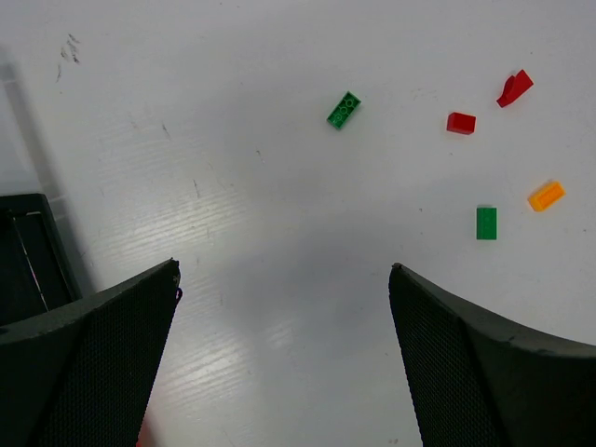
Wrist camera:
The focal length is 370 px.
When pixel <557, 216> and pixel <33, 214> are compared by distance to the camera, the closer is pixel <33, 214>.
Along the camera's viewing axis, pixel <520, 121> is 0.370 m out.
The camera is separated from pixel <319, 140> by 0.342 m.
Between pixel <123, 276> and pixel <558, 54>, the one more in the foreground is pixel <123, 276>.
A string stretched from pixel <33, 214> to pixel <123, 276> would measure 0.083 m.
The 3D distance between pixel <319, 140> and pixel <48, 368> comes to 0.299 m.
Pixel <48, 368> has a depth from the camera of 0.073 m.
